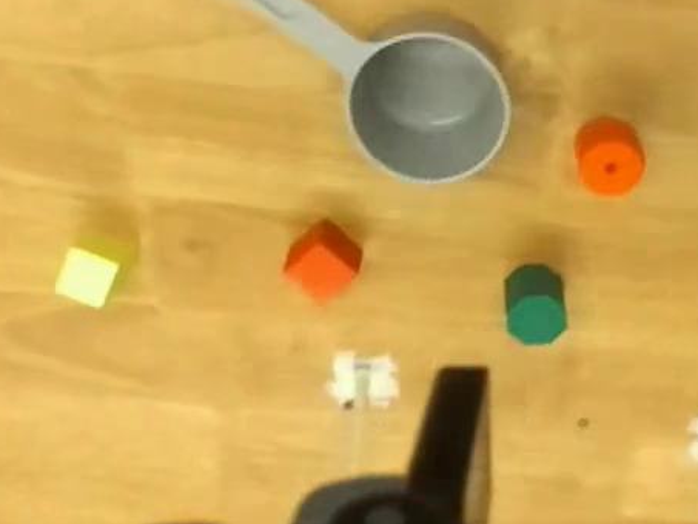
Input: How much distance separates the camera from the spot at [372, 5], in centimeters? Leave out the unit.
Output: 63.5
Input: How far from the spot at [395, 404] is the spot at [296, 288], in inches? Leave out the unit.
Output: 4.3
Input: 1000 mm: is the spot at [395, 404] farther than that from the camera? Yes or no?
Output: no
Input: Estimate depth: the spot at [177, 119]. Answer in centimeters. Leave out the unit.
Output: 68.1
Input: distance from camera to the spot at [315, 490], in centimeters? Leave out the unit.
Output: 80.8
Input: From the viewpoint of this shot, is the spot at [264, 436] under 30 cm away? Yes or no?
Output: no
